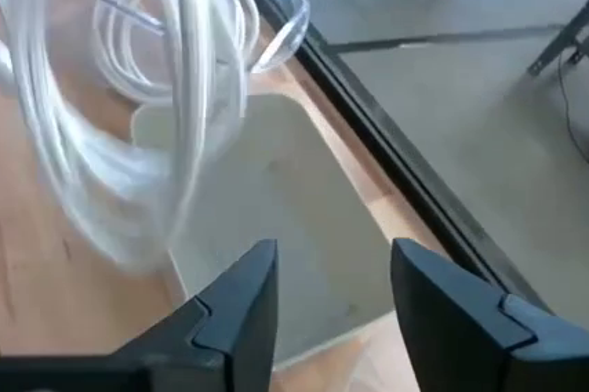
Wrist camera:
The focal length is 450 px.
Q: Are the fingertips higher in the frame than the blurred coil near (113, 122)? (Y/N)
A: N.
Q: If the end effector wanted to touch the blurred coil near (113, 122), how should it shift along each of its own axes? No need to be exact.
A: Left 7 inches, down 1 inch and forward 11 inches.
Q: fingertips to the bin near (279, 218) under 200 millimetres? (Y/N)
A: N.
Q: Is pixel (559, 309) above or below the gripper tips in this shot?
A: In the shot, pixel (559, 309) is below the gripper tips.
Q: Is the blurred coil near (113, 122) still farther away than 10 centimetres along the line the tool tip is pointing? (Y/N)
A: Y.
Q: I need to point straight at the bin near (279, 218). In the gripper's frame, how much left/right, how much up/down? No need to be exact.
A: The in-plane displacement from the gripper axis to the bin near (279, 218) amounts to 1 inch to the left and 4 inches down.
